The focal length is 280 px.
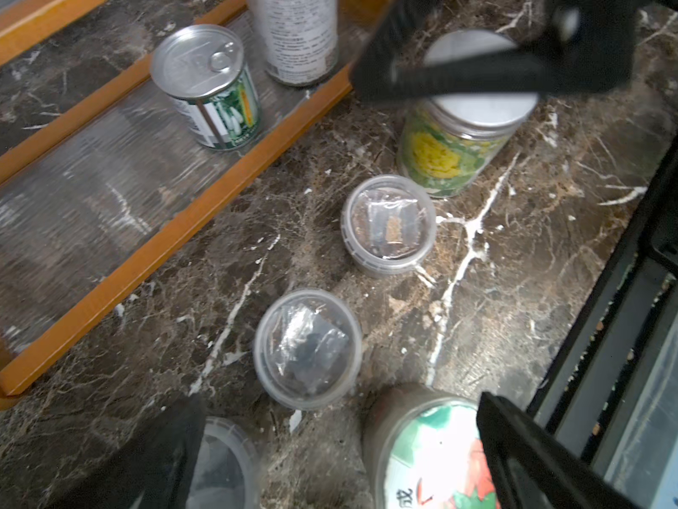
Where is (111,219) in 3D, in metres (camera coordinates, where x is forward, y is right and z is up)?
(0.274, -0.218, 0.031)

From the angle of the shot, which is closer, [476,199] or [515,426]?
[515,426]

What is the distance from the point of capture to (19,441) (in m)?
0.222

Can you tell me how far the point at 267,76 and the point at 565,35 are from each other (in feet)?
1.055

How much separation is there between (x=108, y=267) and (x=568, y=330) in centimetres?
41.0

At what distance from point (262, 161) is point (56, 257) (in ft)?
0.676

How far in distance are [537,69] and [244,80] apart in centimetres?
22.3

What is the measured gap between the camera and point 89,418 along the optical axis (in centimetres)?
22.7

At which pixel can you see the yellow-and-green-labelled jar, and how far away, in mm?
(447, 154), 220 mm

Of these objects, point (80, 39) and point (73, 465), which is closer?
point (73, 465)

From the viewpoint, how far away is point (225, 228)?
0.272 m

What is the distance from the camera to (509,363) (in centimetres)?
23.7

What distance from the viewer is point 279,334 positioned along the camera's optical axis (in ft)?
0.611

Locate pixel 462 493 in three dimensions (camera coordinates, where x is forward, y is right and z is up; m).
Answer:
(0.139, 0.060, -0.107)

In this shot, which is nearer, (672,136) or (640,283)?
(640,283)

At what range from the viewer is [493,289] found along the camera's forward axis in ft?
0.836

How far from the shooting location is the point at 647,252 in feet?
0.856

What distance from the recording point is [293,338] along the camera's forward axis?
18.7cm
